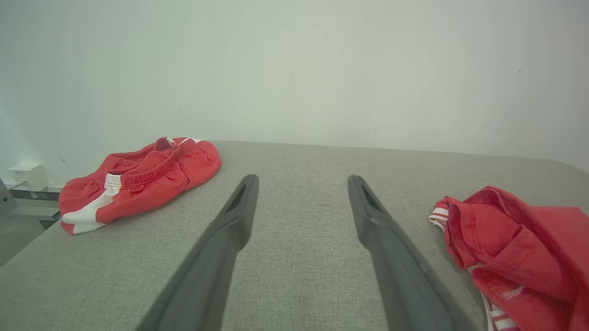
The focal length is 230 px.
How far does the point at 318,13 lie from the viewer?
0.548 meters

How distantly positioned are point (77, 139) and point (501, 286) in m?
1.039

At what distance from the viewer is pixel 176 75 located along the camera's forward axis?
0.615 m

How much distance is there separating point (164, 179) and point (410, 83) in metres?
0.639

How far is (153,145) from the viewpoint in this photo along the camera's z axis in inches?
16.58

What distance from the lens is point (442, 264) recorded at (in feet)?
0.748

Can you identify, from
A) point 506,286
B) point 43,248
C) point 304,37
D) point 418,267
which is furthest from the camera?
point 304,37

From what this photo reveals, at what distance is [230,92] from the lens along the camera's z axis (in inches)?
24.91

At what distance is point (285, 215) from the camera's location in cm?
28.3

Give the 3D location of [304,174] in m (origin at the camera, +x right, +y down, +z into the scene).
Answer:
(0.019, 0.026, 0.369)

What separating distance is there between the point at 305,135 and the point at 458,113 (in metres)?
0.456

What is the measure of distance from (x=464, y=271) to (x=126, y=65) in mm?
832

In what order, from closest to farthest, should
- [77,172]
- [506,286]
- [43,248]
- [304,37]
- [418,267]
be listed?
[418,267] → [506,286] → [43,248] → [304,37] → [77,172]

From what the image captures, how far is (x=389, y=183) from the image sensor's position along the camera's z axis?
35.2 centimetres

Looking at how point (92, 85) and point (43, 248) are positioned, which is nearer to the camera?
point (43, 248)

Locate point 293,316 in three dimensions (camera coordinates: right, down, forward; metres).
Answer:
(0.001, 0.135, 0.188)

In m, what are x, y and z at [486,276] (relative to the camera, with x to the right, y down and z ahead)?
(0.185, 0.112, 0.204)

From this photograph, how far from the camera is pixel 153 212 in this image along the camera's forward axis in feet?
0.951

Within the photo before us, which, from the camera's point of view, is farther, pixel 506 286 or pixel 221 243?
pixel 506 286

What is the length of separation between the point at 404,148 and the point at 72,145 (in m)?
1.078

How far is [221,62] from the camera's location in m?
0.600

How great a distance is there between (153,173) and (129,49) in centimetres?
48.6

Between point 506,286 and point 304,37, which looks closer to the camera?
point 506,286
